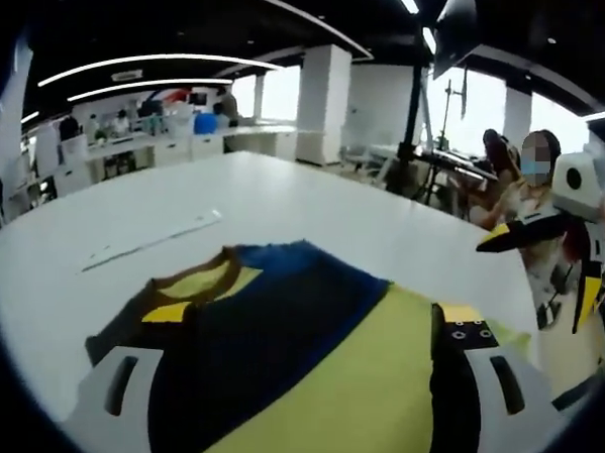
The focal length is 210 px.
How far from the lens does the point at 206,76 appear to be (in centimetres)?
485.9

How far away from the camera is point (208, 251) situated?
0.294m

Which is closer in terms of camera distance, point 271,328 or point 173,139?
point 271,328

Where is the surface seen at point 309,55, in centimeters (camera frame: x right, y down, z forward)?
(10.6, -358.2, 347.5)

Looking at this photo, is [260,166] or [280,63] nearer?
[260,166]

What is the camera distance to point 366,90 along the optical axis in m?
3.975

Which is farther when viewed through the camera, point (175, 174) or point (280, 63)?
point (280, 63)

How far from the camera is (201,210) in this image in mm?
410

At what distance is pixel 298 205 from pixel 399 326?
0.331 metres

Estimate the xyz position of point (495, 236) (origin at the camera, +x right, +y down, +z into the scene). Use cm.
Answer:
(21.3, 1.5, 16.6)

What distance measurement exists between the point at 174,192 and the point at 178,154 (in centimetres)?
174.4

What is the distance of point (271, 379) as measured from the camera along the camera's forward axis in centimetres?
14.2

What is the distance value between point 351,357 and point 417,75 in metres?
0.838

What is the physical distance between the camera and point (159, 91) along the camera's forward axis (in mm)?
4075

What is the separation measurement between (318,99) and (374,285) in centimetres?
430.9

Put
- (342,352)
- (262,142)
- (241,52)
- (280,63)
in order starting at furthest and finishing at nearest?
(280,63) → (241,52) → (262,142) → (342,352)

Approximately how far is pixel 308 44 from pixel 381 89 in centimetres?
187.9

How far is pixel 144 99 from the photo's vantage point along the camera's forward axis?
12.875ft

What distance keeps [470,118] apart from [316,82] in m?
3.099

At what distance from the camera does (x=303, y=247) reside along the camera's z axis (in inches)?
12.36

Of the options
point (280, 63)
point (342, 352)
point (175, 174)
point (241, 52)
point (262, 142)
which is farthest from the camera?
point (280, 63)

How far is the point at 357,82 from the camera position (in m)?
4.029

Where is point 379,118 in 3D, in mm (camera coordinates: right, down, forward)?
(1646, -2326, 4006)
